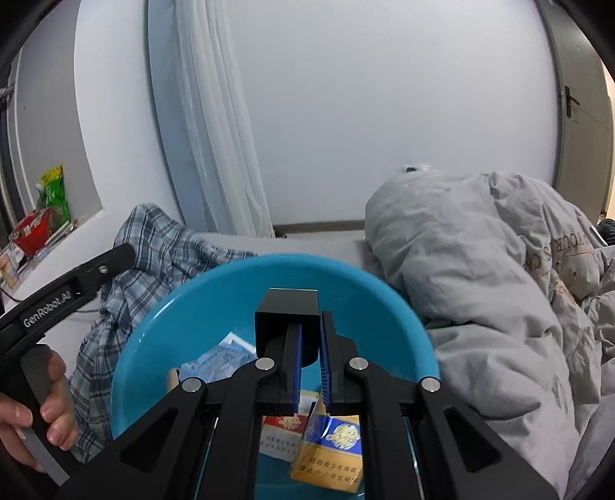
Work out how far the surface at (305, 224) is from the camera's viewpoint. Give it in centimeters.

145.0 centimeters from the camera.

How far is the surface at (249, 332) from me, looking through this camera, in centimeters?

It's 32.9 centimeters away.

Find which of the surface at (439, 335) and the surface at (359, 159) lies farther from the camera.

Probably the surface at (359, 159).

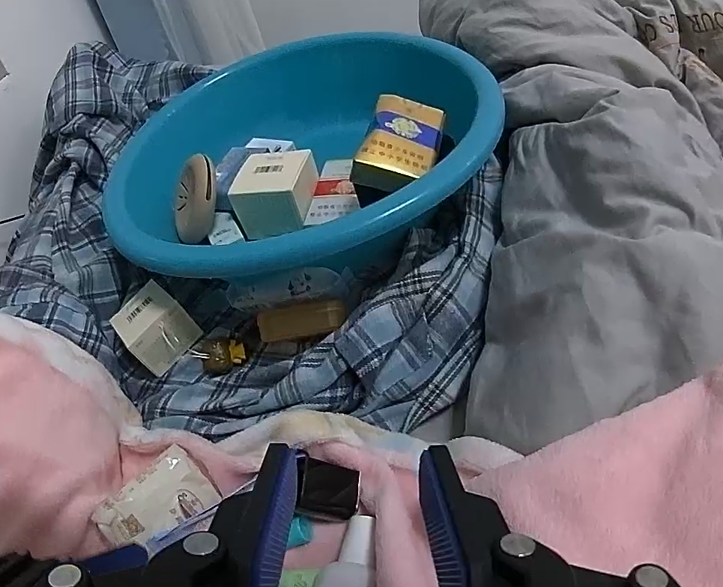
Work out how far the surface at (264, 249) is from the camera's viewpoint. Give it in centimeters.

25.7 centimeters from the camera.

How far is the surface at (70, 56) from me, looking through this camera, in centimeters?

It's 50.9 centimeters away.

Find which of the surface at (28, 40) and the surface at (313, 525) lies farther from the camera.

Probably the surface at (28, 40).

